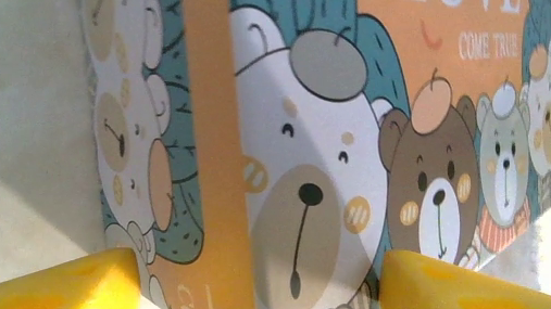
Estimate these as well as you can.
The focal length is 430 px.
What's the hand-relative offset to the box near (318, 28), in inches?
0.4 inches to the right; 2.0 inches up; 0.3 inches forward
